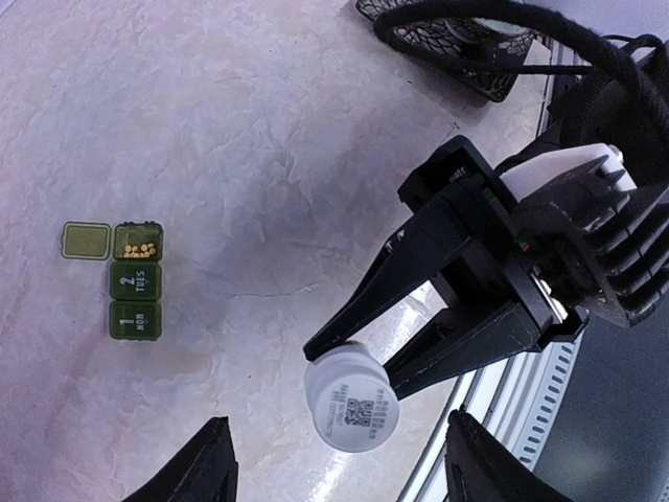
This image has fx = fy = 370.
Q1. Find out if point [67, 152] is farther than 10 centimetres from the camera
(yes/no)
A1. yes

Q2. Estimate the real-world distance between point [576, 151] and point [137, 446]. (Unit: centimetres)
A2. 33.1

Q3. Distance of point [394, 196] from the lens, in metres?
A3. 0.321

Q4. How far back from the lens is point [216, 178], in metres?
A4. 0.296

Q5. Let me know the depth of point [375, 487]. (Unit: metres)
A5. 0.267

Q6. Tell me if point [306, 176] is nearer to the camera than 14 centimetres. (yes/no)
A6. no

